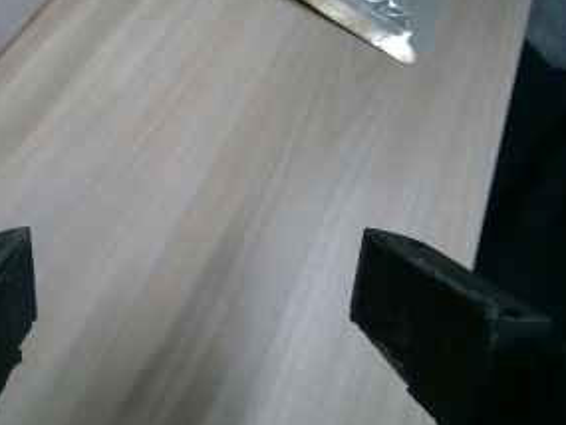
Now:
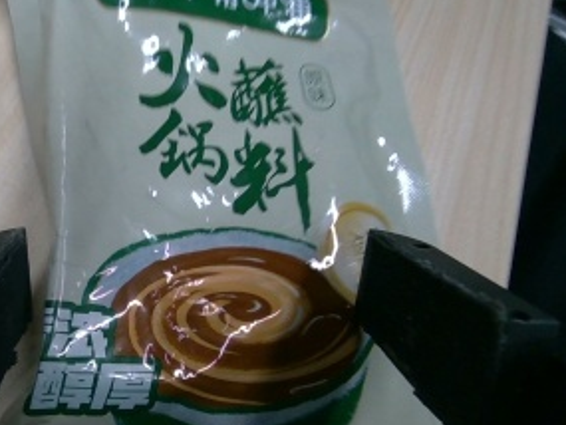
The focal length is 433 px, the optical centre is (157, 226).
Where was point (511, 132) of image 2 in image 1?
[499, 85]
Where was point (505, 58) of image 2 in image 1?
[497, 40]
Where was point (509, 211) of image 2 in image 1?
[496, 132]
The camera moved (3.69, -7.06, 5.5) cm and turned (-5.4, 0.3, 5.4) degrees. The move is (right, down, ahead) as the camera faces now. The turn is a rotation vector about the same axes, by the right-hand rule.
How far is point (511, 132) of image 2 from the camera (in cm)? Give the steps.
In image 1: (499, 85)
Lens distortion: small
With the camera's turn undone = (499, 85) rotated by (5.4, -0.3, -5.4) degrees = (492, 6)
Disparity in y = 6 − 132 = -126 px
Pixels from centre = 6 − 226 = -220 px
Depth = (focal length × move down − pixels from centre × move ahead) / disparity = (433 × (-7.06) − (-220) × 5.5) / (-126) = (-3056.98 − (-1210)) / (-126) = -1846.98 / (-126) = 14.7 cm
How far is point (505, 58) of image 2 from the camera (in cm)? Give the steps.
In image 1: (497, 40)
Lens distortion: small
With the camera's turn undone = (497, 40) rotated by (5.4, -0.3, -5.4) degrees = (489, -43)
Disparity in y = -43 − 58 = -101 px
Pixels from centre = -43 − 226 = -269 px
Depth = (focal length × move down − pixels from centre × move ahead) / disparity = (433 × (-7.06) − (-269) × 5.5) / (-101) = (-3056.98 − (-1479.5)) / (-101) = -1577.48 / (-101) = 15.6 cm
